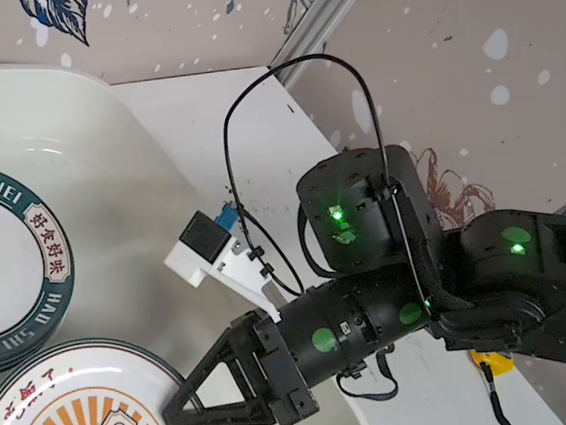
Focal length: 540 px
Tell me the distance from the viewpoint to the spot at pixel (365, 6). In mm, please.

roughly 908 mm

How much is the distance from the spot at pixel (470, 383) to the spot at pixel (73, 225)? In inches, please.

roughly 20.7 in

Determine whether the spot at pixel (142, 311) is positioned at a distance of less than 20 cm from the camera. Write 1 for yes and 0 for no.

0

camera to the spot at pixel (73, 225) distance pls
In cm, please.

roughly 50.2 cm

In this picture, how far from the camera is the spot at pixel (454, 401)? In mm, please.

roughly 708 mm

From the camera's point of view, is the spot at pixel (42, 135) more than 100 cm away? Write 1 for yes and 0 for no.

0

